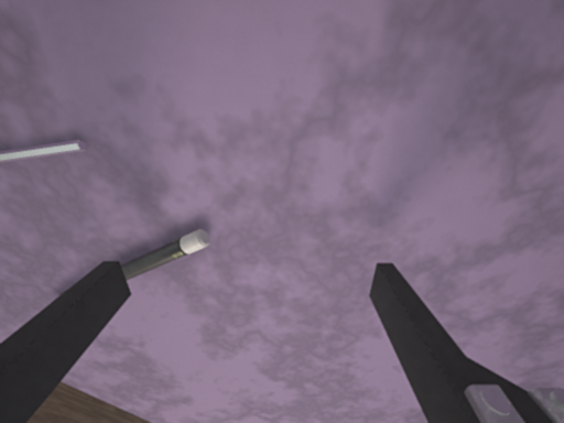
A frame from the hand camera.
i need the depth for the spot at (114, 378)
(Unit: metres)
0.179 m.
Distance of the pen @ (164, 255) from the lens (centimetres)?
10.6 cm.
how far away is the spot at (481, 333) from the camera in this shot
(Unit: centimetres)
13.8 cm.
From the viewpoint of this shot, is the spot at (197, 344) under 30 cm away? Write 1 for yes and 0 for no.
1
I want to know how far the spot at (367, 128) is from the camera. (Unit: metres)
0.085 m.
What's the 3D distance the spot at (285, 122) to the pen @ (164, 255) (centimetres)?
8.2 cm.
